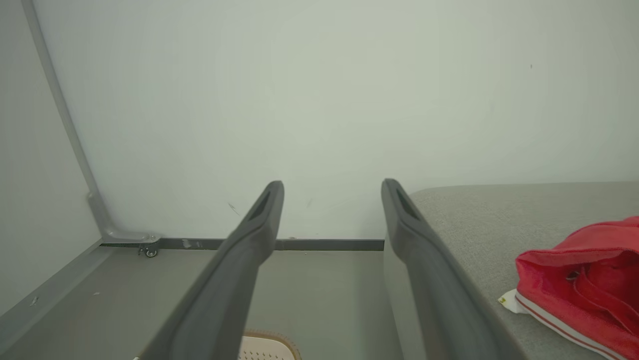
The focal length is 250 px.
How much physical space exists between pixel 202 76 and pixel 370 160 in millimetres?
544

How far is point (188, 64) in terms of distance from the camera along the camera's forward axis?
0.680 meters

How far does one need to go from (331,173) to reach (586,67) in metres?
0.720

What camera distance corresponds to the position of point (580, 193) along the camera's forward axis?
0.465 meters

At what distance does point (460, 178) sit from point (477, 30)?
39.2 cm

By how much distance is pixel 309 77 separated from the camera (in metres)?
0.672

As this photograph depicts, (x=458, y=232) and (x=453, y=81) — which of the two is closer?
(x=458, y=232)

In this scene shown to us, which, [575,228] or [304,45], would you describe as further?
[304,45]

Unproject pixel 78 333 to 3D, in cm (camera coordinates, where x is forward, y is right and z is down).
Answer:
(62.8, -67.2, 38.2)

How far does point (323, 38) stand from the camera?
0.627m

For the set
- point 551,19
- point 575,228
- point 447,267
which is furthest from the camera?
point 551,19

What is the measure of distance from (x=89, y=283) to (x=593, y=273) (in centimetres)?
119.9

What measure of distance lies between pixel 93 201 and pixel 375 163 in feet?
3.245

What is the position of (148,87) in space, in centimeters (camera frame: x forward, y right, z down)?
(71.4, -52.0, -31.8)

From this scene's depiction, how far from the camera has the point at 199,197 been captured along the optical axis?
2.830 ft

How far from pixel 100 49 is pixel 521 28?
44.33 inches

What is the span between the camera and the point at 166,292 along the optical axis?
2.501 feet

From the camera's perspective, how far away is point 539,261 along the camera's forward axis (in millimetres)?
231

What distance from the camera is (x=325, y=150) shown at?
2.499ft

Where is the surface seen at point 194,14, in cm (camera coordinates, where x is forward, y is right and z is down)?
(62.5, -33.4, -46.6)

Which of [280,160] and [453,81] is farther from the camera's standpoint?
[280,160]

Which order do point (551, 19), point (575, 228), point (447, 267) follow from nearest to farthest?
point (447, 267) → point (575, 228) → point (551, 19)

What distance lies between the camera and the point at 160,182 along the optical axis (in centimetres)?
84.2
